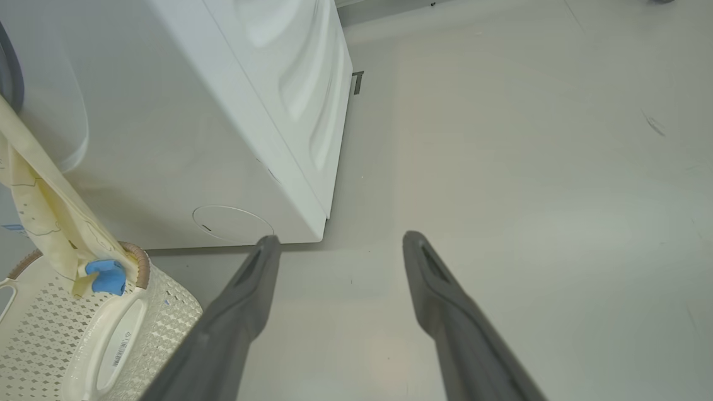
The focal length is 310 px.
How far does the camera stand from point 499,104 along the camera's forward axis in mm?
552

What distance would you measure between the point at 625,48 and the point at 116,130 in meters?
0.790

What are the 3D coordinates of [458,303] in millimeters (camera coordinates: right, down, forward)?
(26, 26, 78)

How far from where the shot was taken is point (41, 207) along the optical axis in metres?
0.335

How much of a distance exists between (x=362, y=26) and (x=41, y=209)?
31.97 inches

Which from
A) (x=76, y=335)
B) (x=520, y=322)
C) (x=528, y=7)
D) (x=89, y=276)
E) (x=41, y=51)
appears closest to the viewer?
(x=41, y=51)

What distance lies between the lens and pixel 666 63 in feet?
1.679

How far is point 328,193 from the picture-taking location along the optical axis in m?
0.480

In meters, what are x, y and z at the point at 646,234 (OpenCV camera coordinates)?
(0.349, 0.041, 0.373)

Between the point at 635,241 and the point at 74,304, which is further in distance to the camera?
the point at 74,304

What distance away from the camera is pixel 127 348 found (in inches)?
12.24

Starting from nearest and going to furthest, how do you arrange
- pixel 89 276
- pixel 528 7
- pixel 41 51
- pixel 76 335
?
pixel 41 51 < pixel 89 276 < pixel 76 335 < pixel 528 7

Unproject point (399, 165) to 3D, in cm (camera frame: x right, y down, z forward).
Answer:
(7.3, -6.0, 52.7)

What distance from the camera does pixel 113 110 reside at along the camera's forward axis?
0.845 ft

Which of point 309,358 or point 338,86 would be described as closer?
point 309,358

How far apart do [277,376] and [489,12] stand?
846mm

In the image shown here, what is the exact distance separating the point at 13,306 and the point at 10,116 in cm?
32.2

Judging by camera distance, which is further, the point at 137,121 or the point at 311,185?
the point at 311,185

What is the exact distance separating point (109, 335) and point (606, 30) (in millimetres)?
913

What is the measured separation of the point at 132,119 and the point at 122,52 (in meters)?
0.072

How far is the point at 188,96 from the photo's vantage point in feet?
0.789

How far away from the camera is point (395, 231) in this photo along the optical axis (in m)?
0.455

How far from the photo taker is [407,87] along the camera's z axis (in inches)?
25.25
